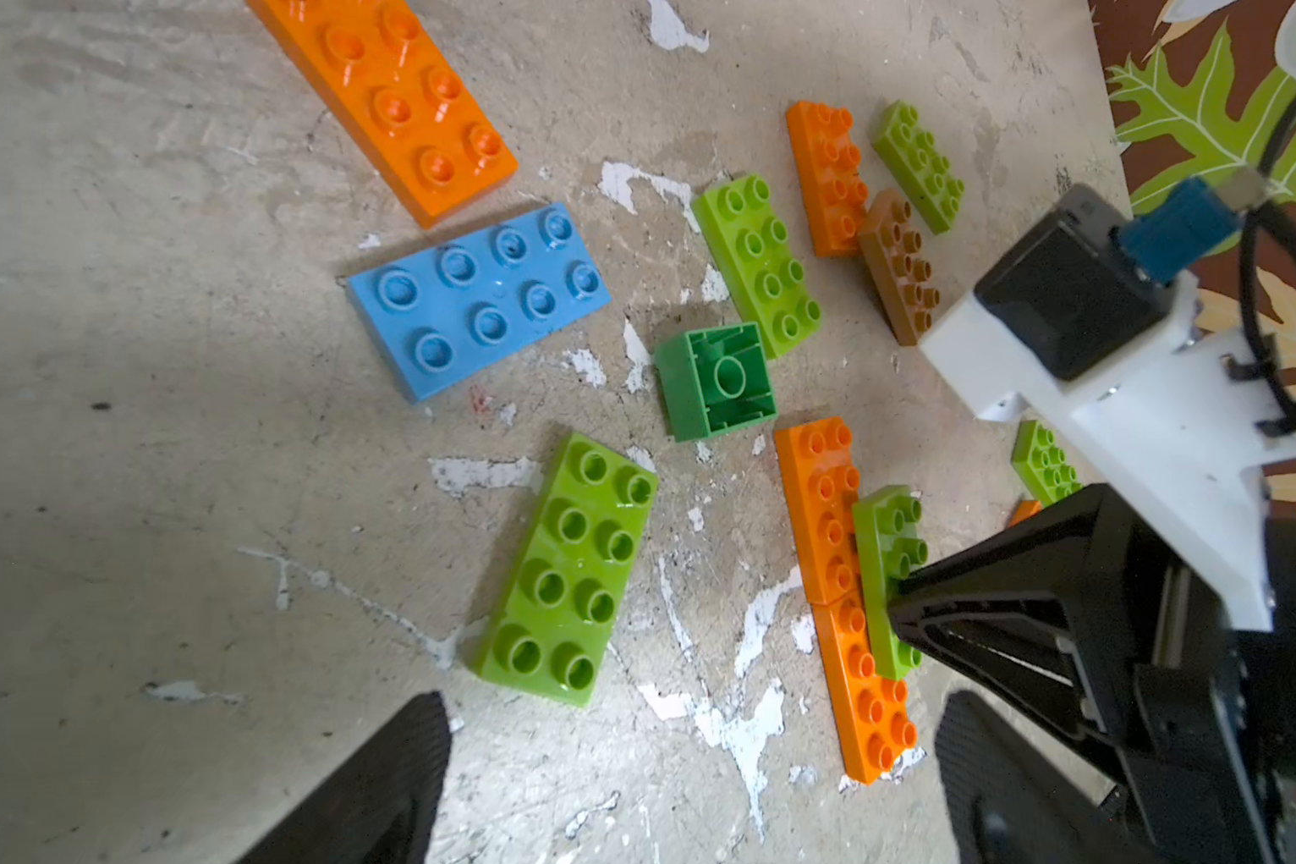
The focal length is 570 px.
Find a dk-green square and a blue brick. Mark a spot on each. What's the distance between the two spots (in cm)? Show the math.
Dk-green square: pixel (718, 385), depth ≈ 18.1 cm
Blue brick: pixel (481, 300), depth ≈ 15.2 cm
Offset across the image ≈ 6.7 cm
Depth offset = 18.1 - 15.2 = 2.9 cm
Distance = √(offset across the image² + depth offset²) = √(6.7² + 2.9²) = 7.3 cm
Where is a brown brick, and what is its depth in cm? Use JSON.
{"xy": [896, 266], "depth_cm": 25.6}
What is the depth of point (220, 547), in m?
0.12
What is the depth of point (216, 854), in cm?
11.4
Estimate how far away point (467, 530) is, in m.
0.15
